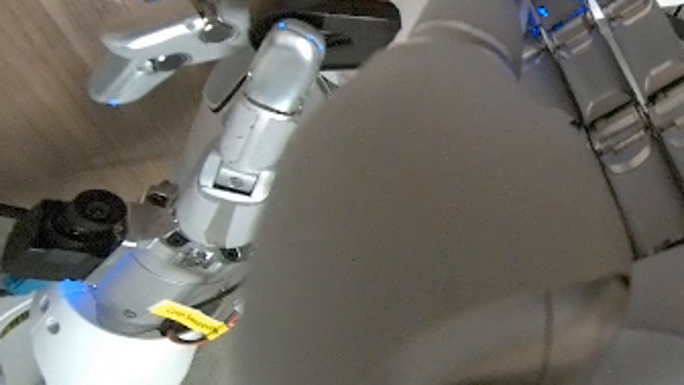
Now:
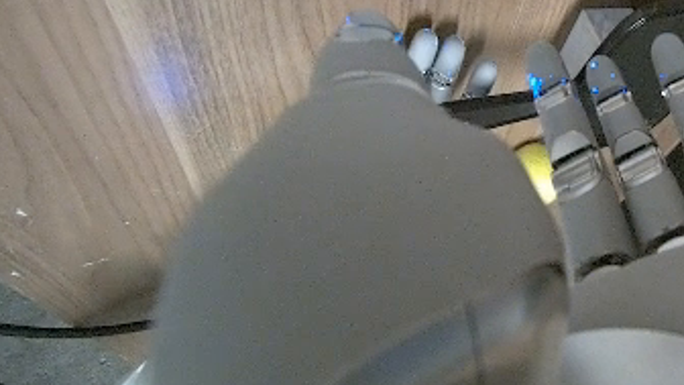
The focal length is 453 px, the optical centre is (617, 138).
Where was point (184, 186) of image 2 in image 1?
[63, 45]
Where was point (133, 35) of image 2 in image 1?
out of view
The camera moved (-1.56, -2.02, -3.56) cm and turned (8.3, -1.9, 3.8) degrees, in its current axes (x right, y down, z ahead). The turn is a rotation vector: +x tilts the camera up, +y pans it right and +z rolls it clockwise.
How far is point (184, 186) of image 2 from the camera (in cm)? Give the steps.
Match in image 1: (63, 45)
Lens distortion: small, but non-square pixels can throw off triangulation
Depth by eye ≈ 31.6 cm
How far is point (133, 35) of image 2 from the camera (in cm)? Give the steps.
Match in image 1: out of view, so can't triangulate
Depth by eye ≈ 21.5 cm
